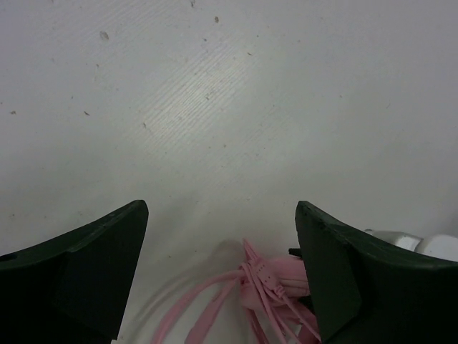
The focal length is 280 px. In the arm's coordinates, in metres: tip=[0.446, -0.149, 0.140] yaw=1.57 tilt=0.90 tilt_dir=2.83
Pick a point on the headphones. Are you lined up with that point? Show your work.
Headphones: at (275, 287)
Going straight down, the gripper lands at: (175, 187)
Gap right in the image ≈ 0.065 m
Gap up in the image ≈ -0.078 m
Image right, in the arm's axes = (cos(yaw), sin(yaw)) = (cos(1.57), sin(1.57)) = (0.001, 1.000)
Image up, in the arm's axes = (-sin(yaw), cos(yaw)) = (-1.000, 0.001)
Move = gap right × image right + gap up × image up = 0.065 × (0.001, 1.000) + (-0.078) × (-1.000, 0.001) = (0.078, 0.065) m
New position = tip + move = (0.446, -0.149) + (0.078, 0.065) = (0.524, -0.084) m
Length of the move = √(0.078² + 0.065²) = 0.102 m
Lined up (within 0.02 m)? 0.102 ≥ 0.02, so no
